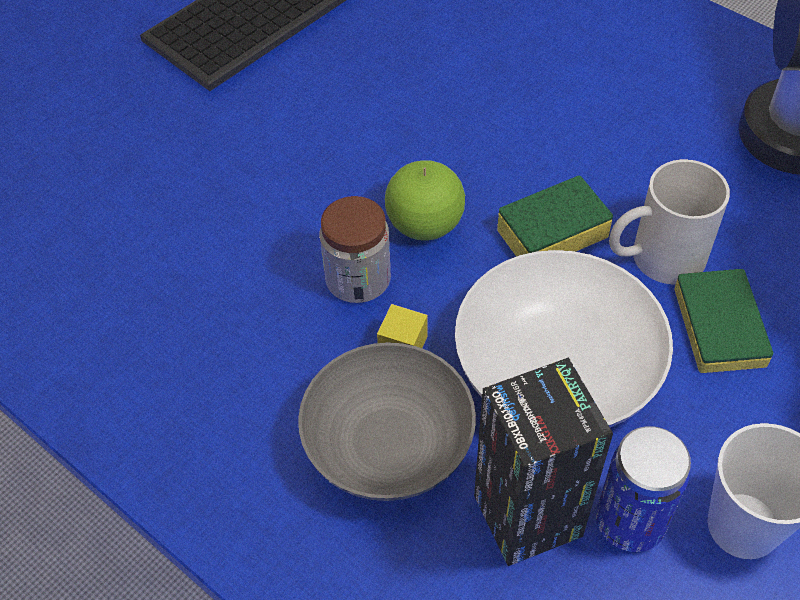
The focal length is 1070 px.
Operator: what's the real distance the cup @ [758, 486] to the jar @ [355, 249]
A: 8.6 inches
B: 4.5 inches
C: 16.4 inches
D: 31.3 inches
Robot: C
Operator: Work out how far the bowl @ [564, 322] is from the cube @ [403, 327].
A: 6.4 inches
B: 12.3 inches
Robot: A
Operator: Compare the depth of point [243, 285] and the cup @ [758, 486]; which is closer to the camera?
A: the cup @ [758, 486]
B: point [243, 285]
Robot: A
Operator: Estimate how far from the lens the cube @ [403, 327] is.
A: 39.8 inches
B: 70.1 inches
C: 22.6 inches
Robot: A
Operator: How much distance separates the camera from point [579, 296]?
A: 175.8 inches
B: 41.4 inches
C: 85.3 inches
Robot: B
